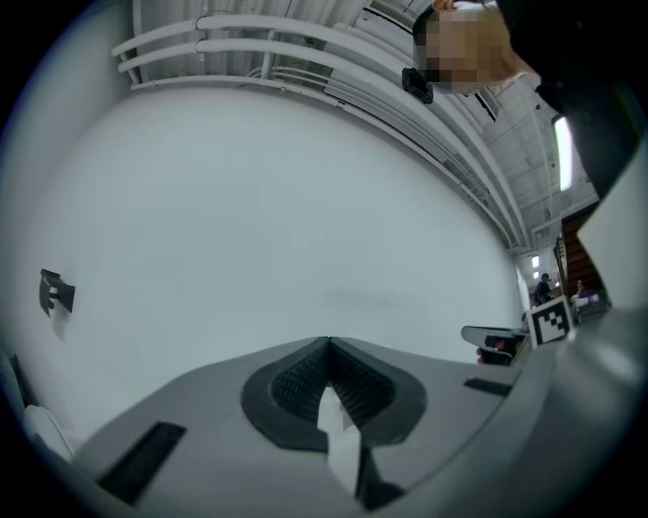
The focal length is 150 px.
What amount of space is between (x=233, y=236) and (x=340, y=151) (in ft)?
2.023

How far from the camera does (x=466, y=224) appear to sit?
947mm

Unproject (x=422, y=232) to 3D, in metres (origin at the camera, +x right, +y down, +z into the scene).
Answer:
(0.506, -0.131, 0.709)

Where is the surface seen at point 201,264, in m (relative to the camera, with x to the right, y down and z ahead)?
(-0.332, 0.019, 0.347)

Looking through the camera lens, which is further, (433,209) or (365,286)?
(433,209)

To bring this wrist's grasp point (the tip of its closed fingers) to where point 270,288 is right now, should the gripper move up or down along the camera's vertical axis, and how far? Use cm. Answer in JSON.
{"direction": "down", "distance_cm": 3.3}

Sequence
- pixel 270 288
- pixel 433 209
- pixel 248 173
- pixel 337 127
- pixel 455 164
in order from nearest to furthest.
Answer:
pixel 270 288
pixel 248 173
pixel 337 127
pixel 433 209
pixel 455 164

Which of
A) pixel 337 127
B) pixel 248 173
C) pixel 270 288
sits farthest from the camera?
pixel 337 127

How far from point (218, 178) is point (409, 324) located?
882mm

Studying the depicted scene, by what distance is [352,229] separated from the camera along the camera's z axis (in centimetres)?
54.9

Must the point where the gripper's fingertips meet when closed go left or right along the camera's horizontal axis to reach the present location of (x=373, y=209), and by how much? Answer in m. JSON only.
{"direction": "right", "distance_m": 0.195}

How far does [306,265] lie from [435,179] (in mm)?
1168

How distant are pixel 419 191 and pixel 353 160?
1.484 ft

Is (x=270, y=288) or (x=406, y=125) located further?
(x=406, y=125)

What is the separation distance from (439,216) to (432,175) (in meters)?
0.382

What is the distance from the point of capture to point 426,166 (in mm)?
934

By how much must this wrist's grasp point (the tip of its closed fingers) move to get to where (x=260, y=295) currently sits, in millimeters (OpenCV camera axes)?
(-181, 50, 277)

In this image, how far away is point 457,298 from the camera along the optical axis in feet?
2.309

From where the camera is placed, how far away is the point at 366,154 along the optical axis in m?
0.711

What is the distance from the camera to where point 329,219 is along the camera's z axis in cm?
52.5

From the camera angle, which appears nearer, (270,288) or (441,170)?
(270,288)

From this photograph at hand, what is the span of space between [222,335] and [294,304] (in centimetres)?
21.0

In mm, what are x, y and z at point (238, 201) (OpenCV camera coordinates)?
(-269, -174, 424)

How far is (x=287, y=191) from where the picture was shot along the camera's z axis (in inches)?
19.36

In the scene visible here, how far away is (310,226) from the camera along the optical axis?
0.492m

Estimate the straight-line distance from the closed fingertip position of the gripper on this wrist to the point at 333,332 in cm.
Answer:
36.3

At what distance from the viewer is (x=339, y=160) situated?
62.7 cm
